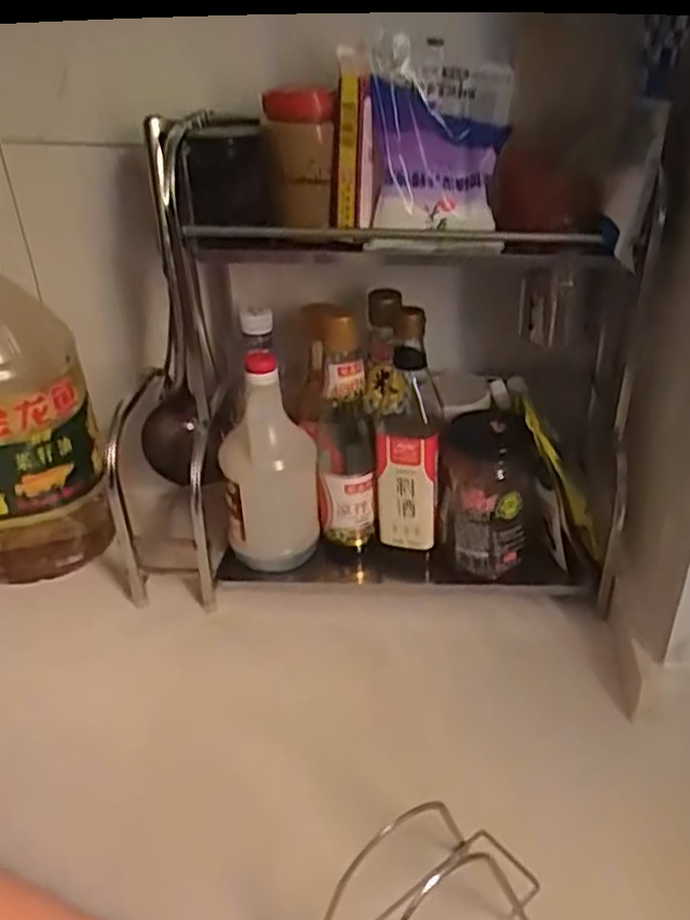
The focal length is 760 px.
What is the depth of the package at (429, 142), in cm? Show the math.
Edge pixels: (439, 39), (433, 253)
Physical size ≈ 16.7 cm
Apparent size = √((439 - 433)² + (253 - 39)²) = 214 px
Depth = focal length · physical size / apparent size = 760 · 16.7 / 214 = 59.3 cm
